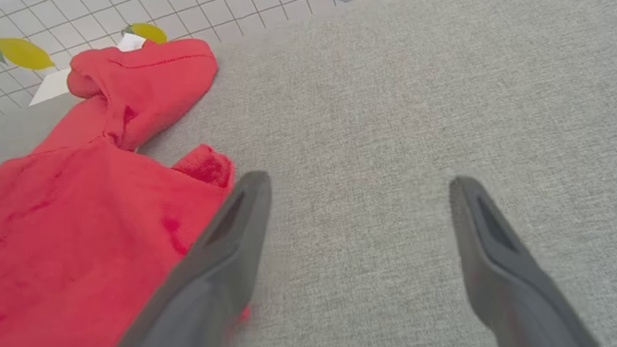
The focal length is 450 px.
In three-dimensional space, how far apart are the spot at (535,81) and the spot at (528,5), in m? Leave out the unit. 0.081
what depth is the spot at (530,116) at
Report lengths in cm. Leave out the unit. 22.2
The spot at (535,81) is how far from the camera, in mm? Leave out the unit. 235
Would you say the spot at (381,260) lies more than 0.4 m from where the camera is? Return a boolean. false
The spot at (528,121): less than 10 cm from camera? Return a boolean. false
